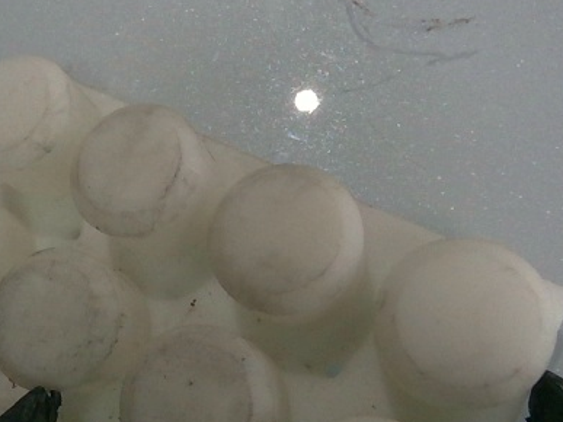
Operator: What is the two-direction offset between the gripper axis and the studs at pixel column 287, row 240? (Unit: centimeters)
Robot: 0.4 cm to the right and 2.4 cm up.
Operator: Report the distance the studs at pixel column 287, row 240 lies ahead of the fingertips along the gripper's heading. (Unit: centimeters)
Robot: 1.1 cm.
